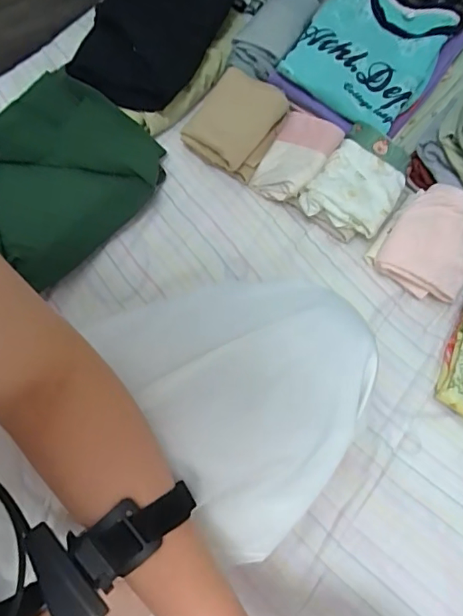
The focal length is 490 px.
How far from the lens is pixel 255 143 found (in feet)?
1.815

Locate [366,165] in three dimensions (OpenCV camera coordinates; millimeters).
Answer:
(147, -155, 532)

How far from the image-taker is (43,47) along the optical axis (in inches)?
24.74

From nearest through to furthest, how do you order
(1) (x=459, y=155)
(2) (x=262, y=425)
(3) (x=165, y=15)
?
(2) (x=262, y=425)
(1) (x=459, y=155)
(3) (x=165, y=15)

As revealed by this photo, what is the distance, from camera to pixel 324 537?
1.457ft

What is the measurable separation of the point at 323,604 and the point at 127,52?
0.611m

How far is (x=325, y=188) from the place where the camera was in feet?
1.722

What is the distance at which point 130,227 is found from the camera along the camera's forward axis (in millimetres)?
566

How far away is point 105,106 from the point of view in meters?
0.576

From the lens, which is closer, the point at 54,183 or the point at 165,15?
the point at 54,183

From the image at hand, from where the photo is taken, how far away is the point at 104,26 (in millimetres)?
573

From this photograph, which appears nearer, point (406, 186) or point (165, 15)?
point (406, 186)

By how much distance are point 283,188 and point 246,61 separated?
7.27 inches

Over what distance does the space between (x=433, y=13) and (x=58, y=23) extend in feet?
1.519

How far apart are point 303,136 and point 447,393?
0.310 m

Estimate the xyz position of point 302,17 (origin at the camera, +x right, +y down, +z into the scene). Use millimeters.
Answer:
(85, -349, 591)

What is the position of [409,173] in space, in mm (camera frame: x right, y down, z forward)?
(200, -151, 549)

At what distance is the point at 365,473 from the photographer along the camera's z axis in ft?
1.514

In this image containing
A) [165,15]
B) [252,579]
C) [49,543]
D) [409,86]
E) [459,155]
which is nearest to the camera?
[49,543]

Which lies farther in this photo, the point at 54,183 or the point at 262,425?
the point at 54,183

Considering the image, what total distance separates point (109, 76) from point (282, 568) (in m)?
0.549

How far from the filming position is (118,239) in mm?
568

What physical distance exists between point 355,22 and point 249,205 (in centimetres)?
27.4
